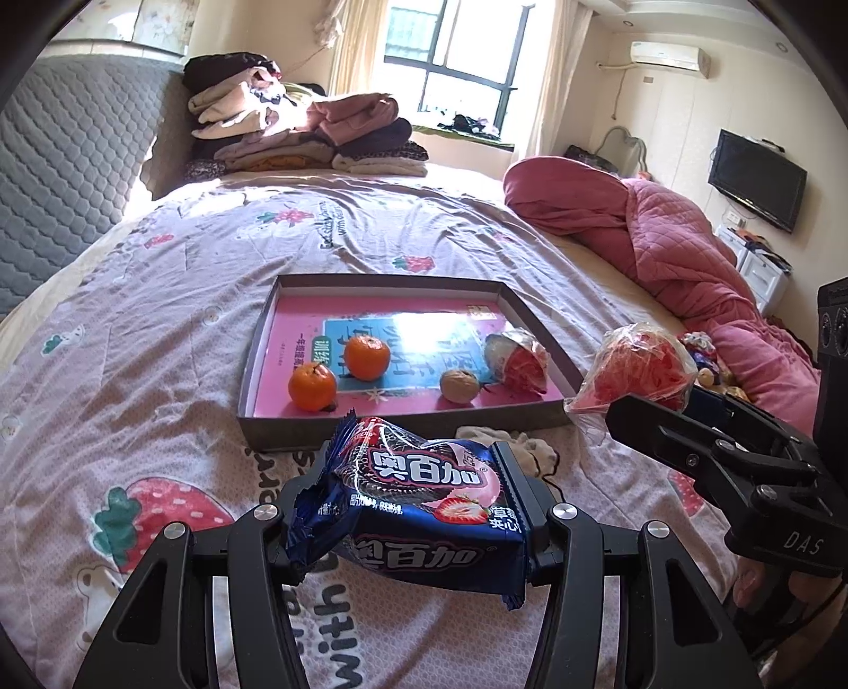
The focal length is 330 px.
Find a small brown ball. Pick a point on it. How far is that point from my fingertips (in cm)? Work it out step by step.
Where the fingertips would meet: pixel (418, 449), depth: about 13.1 cm
Small brown ball: pixel (457, 383), depth: about 26.8 cm
Ahead = object depth - fingertip depth = 26.8 - 13.1 = 13.7 cm
Right of the fingertips: about 3.2 cm
Down from the fingertips: about -1.8 cm
Distance = sqrt(ahead^2 + right^2 + down^2) = sqrt(13.7^2 + 3.2^2 + (-1.8)^2) = 14.2 cm
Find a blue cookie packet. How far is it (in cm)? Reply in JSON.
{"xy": [411, 508], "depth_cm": 7.2}
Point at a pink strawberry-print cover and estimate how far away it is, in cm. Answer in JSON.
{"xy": [151, 417], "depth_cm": 20.9}
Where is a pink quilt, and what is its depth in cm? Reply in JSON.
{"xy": [649, 230], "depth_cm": 64.1}
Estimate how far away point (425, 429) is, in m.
0.239
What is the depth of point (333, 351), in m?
0.315
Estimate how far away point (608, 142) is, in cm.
233.0
